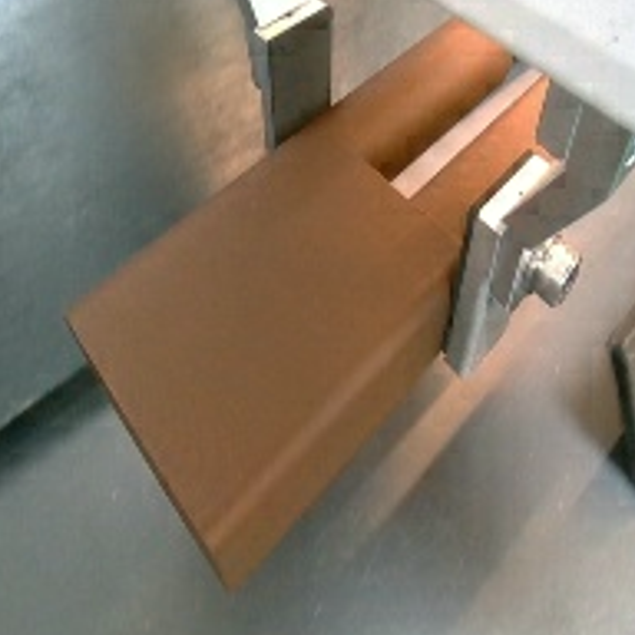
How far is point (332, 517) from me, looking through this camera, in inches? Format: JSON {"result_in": 6.6}
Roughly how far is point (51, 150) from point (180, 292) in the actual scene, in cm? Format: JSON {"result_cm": 8.5}
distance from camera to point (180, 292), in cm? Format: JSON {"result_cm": 13.1}
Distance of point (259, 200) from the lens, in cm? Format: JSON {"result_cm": 14.7}
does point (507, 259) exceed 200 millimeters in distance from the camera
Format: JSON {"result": false}
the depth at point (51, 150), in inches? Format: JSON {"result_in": 7.1}
